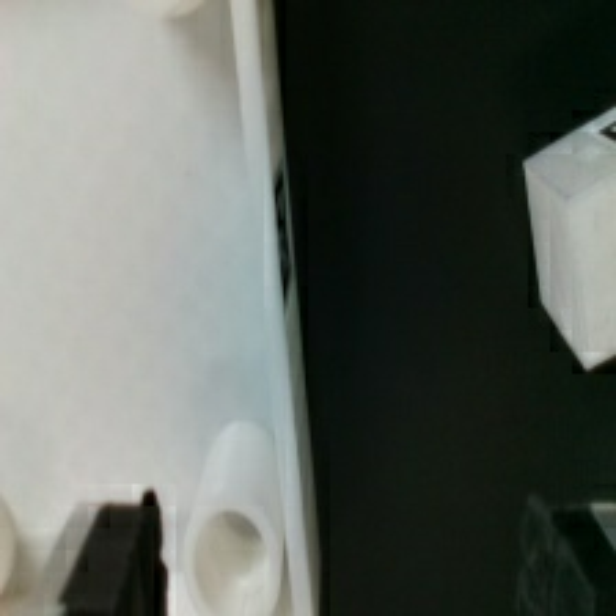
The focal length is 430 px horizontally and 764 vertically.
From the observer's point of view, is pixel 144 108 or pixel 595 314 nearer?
pixel 595 314

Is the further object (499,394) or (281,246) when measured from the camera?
(499,394)

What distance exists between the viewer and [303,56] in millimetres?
142

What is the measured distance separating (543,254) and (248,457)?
10.9 centimetres

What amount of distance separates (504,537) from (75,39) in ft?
0.616

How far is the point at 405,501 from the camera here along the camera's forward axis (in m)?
0.175

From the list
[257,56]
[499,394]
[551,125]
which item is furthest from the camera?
[499,394]

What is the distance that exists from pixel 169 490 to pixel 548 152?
15.7 cm

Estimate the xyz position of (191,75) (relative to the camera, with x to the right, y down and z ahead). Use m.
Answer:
(-0.040, -0.042, 0.142)

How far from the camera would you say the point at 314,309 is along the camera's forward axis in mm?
160

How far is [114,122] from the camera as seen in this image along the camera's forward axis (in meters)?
0.147

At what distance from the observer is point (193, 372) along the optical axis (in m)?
0.167

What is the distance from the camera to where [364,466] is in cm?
17.2

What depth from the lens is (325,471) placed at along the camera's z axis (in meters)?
0.173

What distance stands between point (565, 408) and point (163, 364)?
5.98 inches

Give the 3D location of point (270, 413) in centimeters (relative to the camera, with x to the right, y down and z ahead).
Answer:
(-1.6, 2.4, 16.9)

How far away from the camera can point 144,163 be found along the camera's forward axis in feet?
0.493

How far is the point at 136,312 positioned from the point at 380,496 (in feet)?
0.338

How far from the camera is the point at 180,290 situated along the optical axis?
0.525ft

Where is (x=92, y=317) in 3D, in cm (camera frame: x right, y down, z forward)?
(-8.3, 0.3, 16.4)

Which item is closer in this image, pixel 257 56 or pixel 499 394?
pixel 257 56

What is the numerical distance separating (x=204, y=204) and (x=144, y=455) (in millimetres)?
65

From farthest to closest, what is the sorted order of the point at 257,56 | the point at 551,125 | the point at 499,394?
the point at 499,394 > the point at 551,125 > the point at 257,56
